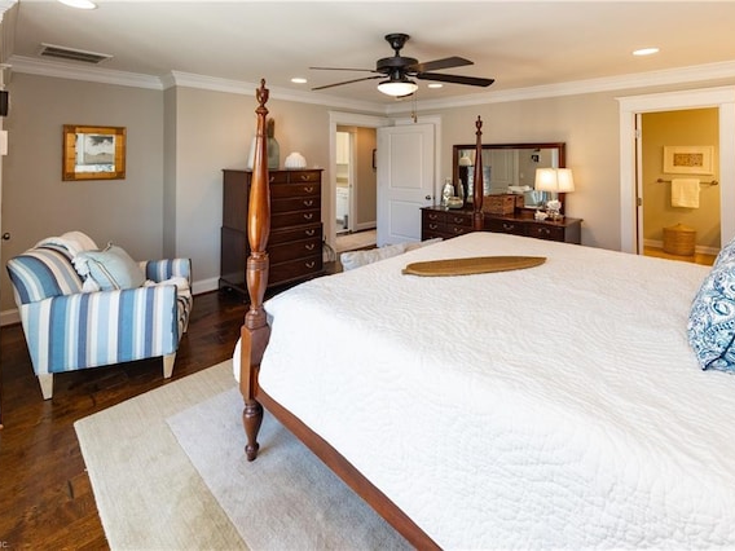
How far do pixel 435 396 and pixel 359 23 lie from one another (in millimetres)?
2481

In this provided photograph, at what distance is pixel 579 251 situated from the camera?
2.81m

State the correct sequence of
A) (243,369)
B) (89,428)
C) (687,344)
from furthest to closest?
1. (89,428)
2. (243,369)
3. (687,344)

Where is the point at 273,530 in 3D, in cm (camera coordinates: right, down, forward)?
(-36, 100, 173)

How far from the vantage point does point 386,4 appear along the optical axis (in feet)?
8.13

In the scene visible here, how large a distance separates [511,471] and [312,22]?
2781 millimetres

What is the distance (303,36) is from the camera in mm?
3092

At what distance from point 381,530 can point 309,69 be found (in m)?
3.70

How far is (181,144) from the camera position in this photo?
455 cm

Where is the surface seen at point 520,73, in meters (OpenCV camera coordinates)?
(1.47, -1.93, 4.18)

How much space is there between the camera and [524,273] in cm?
229

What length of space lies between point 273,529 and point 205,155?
400 cm

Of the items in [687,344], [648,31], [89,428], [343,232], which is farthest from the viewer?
[343,232]

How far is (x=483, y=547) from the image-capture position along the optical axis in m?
1.14

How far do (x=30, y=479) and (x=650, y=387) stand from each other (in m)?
2.52

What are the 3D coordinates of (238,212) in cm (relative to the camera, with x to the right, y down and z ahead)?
(-135, -66, 468)

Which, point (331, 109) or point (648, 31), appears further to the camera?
point (331, 109)

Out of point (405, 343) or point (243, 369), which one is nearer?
point (405, 343)

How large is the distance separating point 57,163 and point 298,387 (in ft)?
12.4

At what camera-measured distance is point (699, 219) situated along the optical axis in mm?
6216

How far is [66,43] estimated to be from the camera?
11.0ft

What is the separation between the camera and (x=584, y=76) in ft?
14.2

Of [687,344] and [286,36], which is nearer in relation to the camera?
[687,344]
